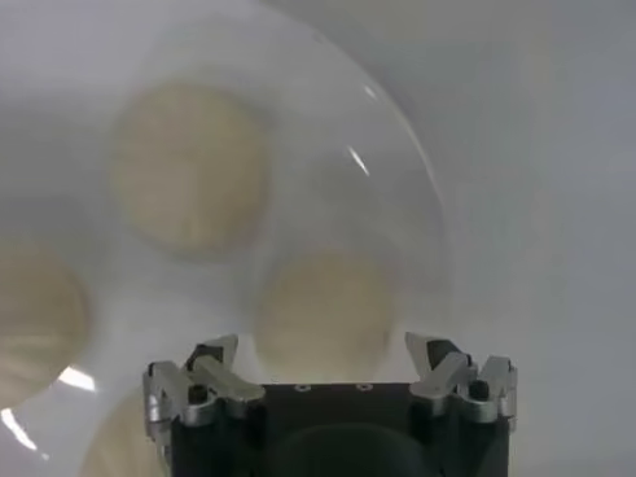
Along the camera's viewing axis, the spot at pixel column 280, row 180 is 24.0 cm out.
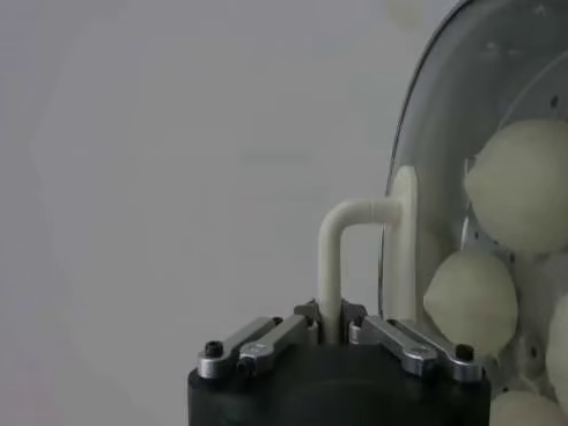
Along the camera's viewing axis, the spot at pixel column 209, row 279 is 53.0 cm out.
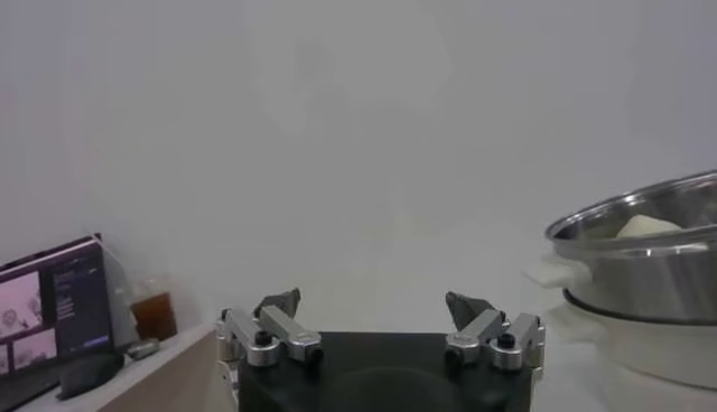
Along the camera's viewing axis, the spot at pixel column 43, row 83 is 86.4 cm out.
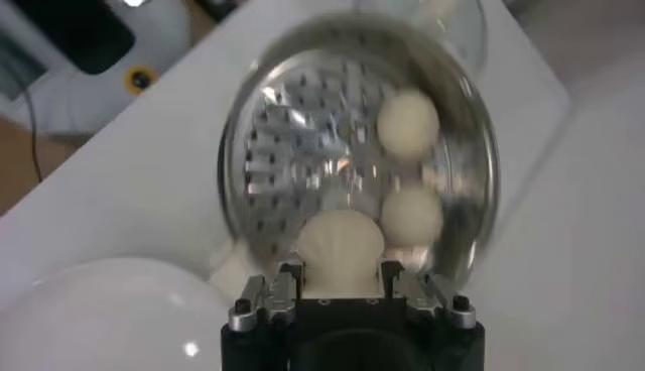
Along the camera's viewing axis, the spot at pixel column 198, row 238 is 46.1 cm out.
